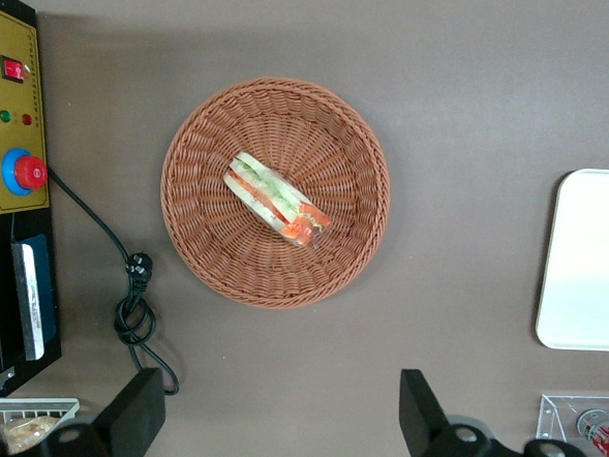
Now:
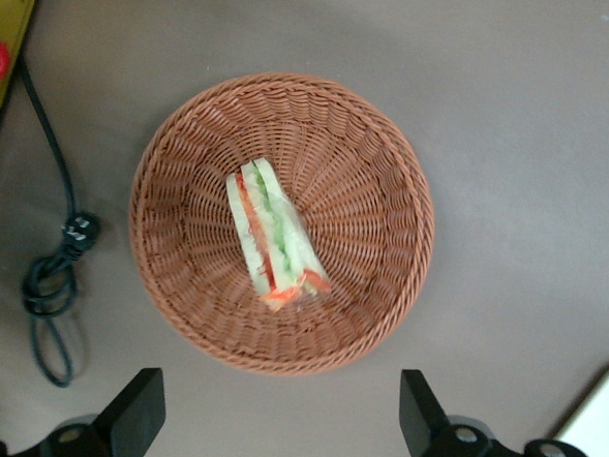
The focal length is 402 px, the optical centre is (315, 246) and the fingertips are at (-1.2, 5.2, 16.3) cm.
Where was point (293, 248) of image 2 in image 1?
[287, 193]
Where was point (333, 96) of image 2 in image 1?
[267, 86]
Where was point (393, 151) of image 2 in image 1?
[324, 102]
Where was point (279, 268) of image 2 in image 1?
[284, 208]
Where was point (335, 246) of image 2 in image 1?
[319, 190]
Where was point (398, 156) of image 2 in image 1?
[330, 104]
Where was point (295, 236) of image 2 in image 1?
[285, 186]
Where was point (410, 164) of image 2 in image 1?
[340, 106]
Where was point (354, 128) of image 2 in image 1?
[292, 102]
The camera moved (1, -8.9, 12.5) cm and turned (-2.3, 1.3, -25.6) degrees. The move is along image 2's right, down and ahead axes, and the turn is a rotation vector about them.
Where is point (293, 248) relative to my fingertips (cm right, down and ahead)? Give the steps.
Match in image 1: (287, 193)
Lens distortion: small
Corrected for the turn = (287, 193) rotated by (2.3, -1.3, 25.6) degrees = (307, 168)
Shift in y = 168 - 248 = -80 px
Pixels from centre = 168 - 246 = -78 px
Depth = (focal length · move down - pixels from centre · move ahead) / shift = (402 · (-8.9) - (-78) · 12.5) / (-80) = (-3577.8 - (-975)) / (-80) = -2602.8 / (-80) = 32.5 cm
Right of the camera = (x - centre x) · depth / focal length = (293 - 315) · 32.5 / 402 = -1.8 cm
Down from the camera = (y - centre y) · depth / focal length = (248 - 246) · 32.5 / 402 = 0.2 cm
Offset = (right, down, depth) - fingertips = (-1.8, 0.2, 32.5) - (-1.2, 5.2, 16.3) = (-0.6, -5.0, 16.2) cm
Would closing now pinch that exact spot? no
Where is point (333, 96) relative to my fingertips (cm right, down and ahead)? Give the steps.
Match in image 1: (267, 86)
Lens distortion: small
Corrected for the turn = (267, 86) rotated by (2.3, -1.3, 25.6) degrees = (336, 60)
Shift in y = 60 - 96 = -36 px
Pixels from centre = 60 - 246 = -186 px
Depth = (focal length · move down - pixels from centre · move ahead) / shift = (402 · (-8.9) - (-186) · 12.5) / (-36) = (-3577.8 - (-2325)) / (-36) = -1252.8 / (-36) = 34.8 cm
Right of the camera = (x - centre x) · depth / focal length = (333 - 315) · 34.8 / 402 = 1.6 cm
Down from the camera = (y - centre y) · depth / focal length = (96 - 246) · 34.8 / 402 = -13.0 cm
Offset = (right, down, depth) - fingertips = (1.6, -13.0, 34.8) - (-1.2, 5.2, 16.3) = (2.8, -18.2, 18.5) cm
Would closing now pinch that exact spot? no
